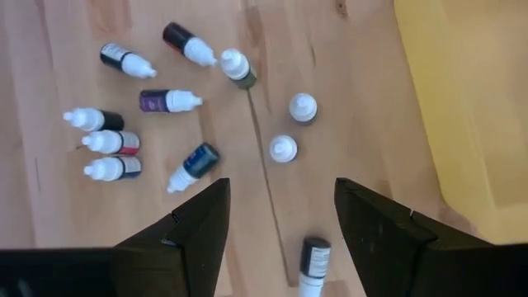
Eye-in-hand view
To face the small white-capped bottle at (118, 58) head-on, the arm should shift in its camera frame up.
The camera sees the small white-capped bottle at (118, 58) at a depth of twenty-one centimetres.
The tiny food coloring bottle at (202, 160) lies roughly ten centimetres from the fingertips.
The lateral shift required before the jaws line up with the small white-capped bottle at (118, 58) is thirteen centimetres to the left.
